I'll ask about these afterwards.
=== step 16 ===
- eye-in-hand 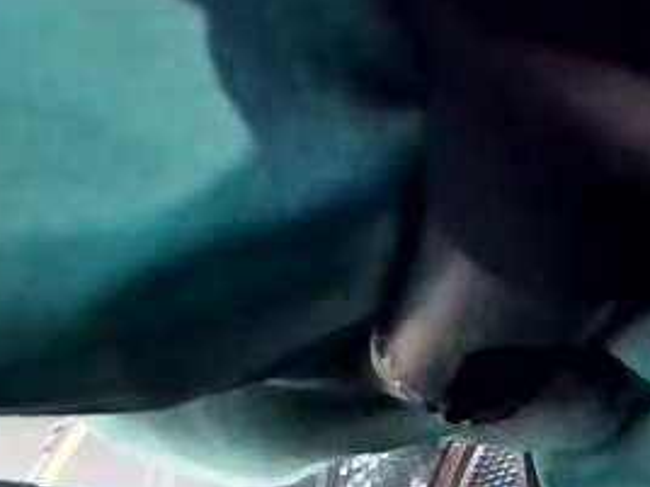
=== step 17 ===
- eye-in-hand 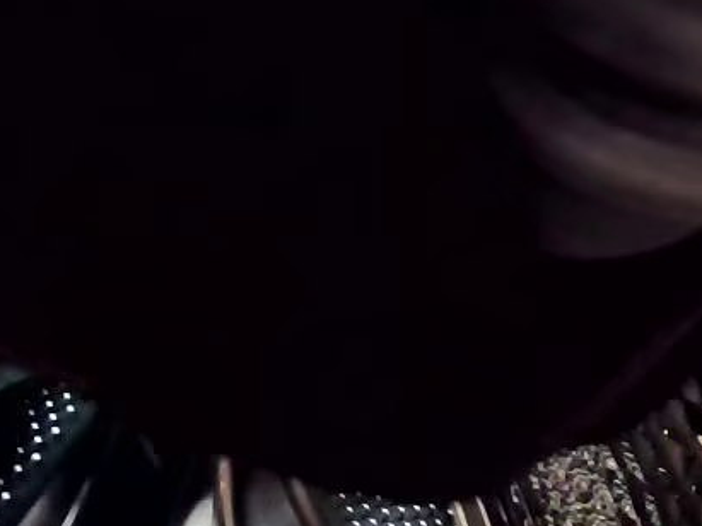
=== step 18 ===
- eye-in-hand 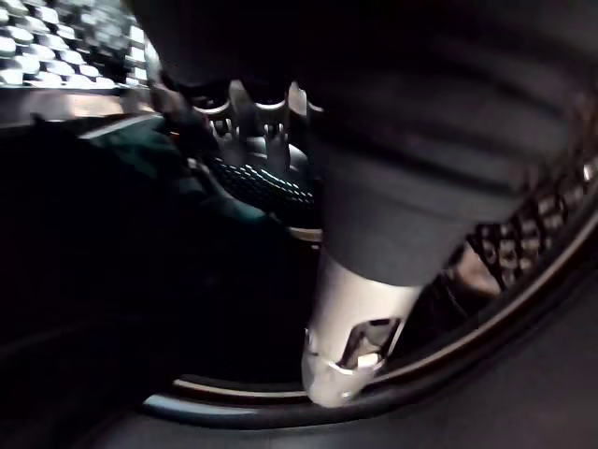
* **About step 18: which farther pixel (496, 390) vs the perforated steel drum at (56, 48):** The perforated steel drum at (56, 48)
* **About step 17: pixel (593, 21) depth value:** 1.9 in
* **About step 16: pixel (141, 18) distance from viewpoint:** 2.5 in
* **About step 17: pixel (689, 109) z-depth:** 2.0 in
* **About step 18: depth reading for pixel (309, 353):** 3.5 in
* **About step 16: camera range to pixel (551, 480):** 3.7 in
